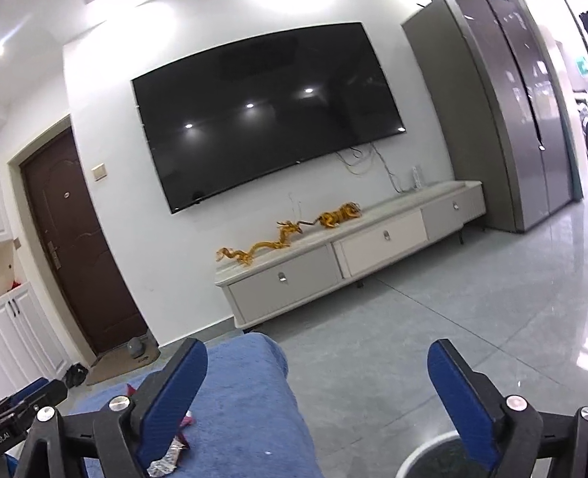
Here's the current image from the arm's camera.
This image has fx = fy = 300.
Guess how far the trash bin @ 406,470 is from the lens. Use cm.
37.9
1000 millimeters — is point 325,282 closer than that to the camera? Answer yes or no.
no
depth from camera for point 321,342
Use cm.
137.0
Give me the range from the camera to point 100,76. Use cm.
140.6
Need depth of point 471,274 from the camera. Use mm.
1421
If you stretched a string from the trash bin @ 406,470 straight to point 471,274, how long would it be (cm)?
132.9
